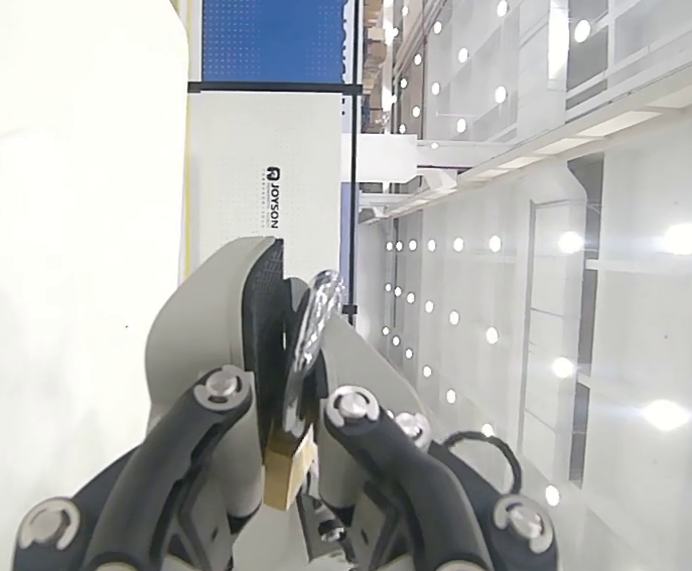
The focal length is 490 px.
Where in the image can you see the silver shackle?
(316, 325)

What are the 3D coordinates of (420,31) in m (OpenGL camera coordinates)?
(1.099, 3.745, -7.166)

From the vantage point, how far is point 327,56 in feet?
9.99

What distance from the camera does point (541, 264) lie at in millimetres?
6184

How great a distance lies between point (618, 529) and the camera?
5.23 metres

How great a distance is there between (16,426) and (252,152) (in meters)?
3.02

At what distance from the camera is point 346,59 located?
3055 mm

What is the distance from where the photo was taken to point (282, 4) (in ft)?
9.75

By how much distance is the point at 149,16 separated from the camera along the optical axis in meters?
0.43

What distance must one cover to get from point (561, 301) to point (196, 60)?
485.9 centimetres

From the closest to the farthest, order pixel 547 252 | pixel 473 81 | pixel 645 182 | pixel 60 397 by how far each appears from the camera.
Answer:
pixel 60 397, pixel 645 182, pixel 547 252, pixel 473 81

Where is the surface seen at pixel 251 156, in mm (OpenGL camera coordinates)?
(-615, 840, -3099)

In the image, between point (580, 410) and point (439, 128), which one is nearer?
point (580, 410)

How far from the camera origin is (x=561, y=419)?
587.1cm

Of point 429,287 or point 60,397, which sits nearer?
point 60,397

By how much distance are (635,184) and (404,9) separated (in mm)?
4084

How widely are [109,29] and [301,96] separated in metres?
2.91

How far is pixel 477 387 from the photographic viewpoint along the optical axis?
6.99m
